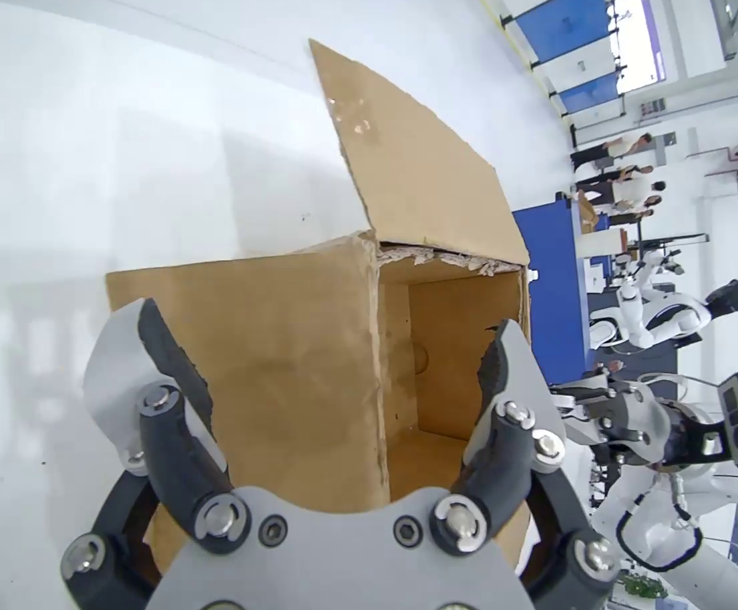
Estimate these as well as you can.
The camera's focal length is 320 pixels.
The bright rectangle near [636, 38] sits 4.70 meters from the camera.
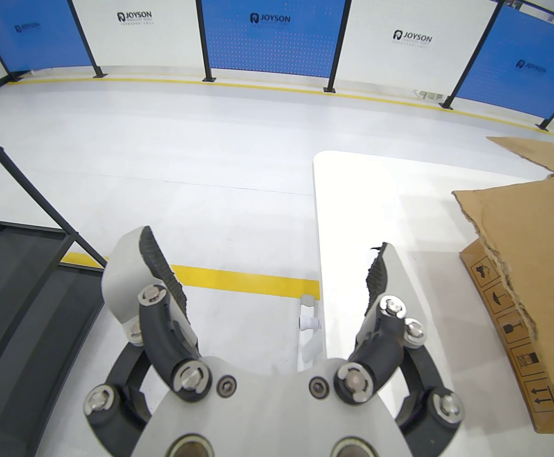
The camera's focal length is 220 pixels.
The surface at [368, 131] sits 1.96 meters from the camera.
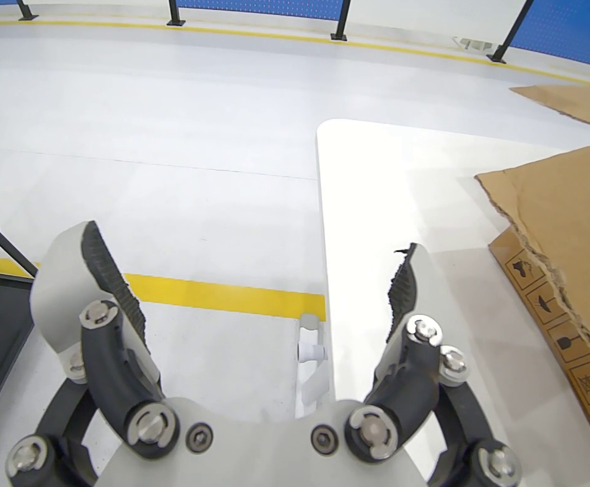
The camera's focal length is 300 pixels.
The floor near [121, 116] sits 1.46 meters from the camera.
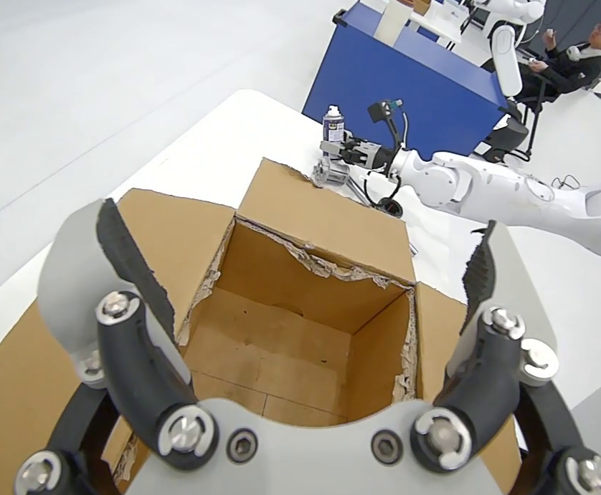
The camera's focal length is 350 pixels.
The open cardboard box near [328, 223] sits 0.42 meters from the camera.
